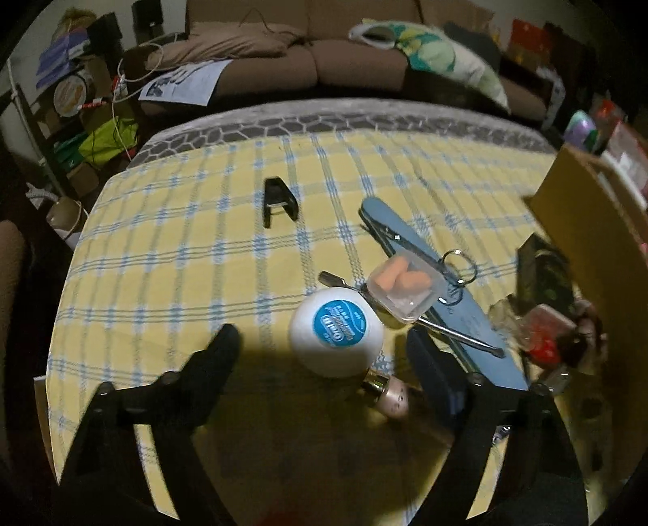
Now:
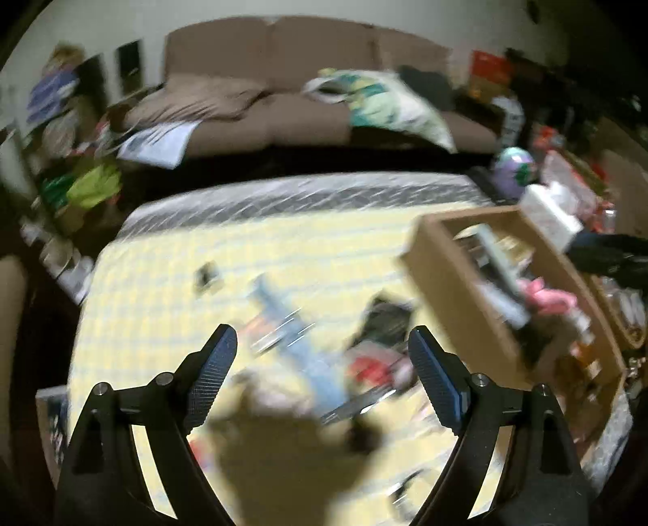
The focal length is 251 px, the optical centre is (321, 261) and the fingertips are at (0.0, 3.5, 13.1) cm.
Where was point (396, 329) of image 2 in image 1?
[565, 286]
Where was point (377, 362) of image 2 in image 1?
[555, 331]
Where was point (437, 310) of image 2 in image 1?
[581, 267]
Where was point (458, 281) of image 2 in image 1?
[626, 231]
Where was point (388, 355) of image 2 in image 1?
[566, 321]
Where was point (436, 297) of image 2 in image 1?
[577, 253]
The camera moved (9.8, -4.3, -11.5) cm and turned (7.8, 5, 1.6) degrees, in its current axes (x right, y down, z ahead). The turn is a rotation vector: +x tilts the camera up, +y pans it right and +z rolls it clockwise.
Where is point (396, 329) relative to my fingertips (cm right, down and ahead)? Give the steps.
In image 1: (565, 286)
Lens distortion: too large to triangulate
Estimated depth: about 24.7 cm
Right of the camera: about 7.8 cm
Down from the camera: about 7.1 cm
Offset = (right, down, depth) - fingertips = (7.8, 7.1, 24.7) - (0.0, 3.5, 13.1) = (7.8, 3.6, 11.6) cm
Would closing now pinch that exact spot? no
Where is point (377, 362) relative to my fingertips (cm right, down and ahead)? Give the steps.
In image 1: (555, 331)
Lens distortion: too large to triangulate
Estimated depth: about 23.2 cm
Right of the camera: about 5.5 cm
Down from the camera: about 10.1 cm
Offset = (right, down, depth) - fingertips = (5.5, 10.1, 23.2) - (0.0, 3.5, 13.1) = (5.5, 6.6, 10.1) cm
Would closing now pinch that exact spot? no
